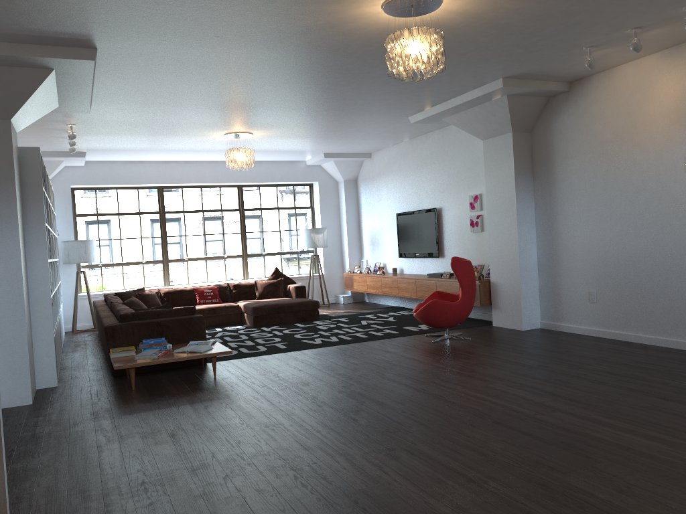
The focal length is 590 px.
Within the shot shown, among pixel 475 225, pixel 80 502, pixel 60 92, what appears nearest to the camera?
pixel 80 502

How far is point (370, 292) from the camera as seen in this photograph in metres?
11.2

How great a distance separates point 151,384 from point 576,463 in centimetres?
408

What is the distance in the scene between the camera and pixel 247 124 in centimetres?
828

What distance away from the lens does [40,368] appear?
5.93 m

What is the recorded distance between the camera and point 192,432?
4204 millimetres

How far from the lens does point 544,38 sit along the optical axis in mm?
5320

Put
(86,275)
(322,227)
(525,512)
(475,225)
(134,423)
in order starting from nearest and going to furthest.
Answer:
(525,512)
(134,423)
(475,225)
(86,275)
(322,227)

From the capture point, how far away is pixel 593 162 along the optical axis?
679 cm

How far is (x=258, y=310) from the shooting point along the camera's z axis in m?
9.40

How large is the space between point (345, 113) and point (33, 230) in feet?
13.3

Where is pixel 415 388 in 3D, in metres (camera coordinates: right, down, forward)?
(0.61, 1.12, 5.05)

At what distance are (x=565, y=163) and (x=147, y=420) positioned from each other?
548 cm

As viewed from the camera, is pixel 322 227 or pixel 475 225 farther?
pixel 322 227

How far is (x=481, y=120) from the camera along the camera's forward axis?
7.75 meters

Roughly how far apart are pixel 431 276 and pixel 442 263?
0.33 m

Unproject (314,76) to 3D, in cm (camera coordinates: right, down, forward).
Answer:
(-29, -185, 609)

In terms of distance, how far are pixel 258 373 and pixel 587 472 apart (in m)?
3.60

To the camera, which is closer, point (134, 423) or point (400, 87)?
point (134, 423)

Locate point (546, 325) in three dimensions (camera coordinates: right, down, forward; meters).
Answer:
(2.62, 0.88, 7.62)

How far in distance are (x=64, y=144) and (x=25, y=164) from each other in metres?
3.32

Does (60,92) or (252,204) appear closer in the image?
(60,92)

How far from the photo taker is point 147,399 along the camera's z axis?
522 centimetres
